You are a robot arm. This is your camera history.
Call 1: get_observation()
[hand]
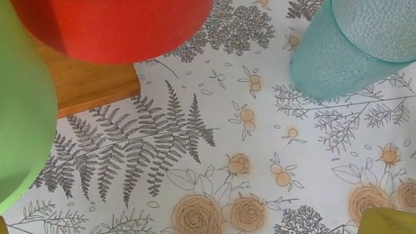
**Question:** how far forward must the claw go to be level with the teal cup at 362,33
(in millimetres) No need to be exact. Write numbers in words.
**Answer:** two hundred twenty-two millimetres

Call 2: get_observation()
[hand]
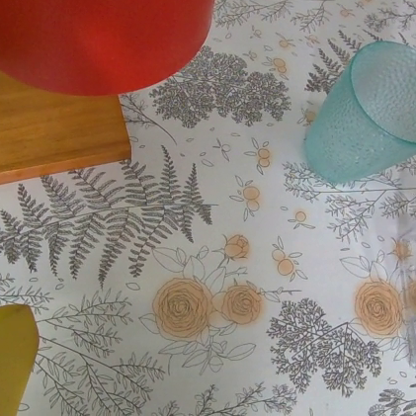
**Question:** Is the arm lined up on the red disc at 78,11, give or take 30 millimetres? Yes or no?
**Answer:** no

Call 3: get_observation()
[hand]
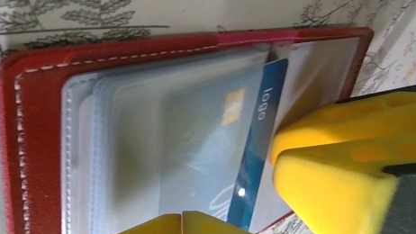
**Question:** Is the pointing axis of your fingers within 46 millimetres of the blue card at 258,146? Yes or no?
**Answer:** yes

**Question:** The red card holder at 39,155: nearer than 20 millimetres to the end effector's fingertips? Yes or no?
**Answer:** no

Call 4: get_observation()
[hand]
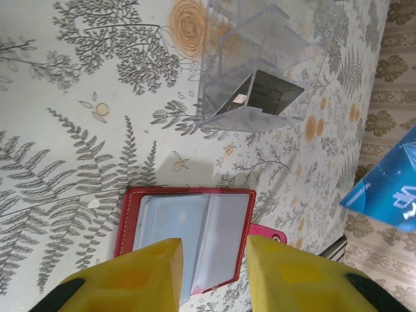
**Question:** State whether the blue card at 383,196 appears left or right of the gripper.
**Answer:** right

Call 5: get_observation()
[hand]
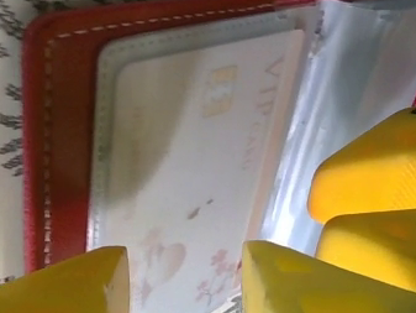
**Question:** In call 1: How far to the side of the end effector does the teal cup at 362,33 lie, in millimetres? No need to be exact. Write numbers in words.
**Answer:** one hundred fifty-six millimetres to the right

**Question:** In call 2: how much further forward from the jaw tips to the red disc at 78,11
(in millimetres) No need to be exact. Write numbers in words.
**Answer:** twenty-six millimetres

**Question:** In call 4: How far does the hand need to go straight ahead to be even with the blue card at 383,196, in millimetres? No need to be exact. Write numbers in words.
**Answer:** seventy-one millimetres

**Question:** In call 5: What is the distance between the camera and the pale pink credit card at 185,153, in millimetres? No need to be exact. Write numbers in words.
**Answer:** one hundred six millimetres

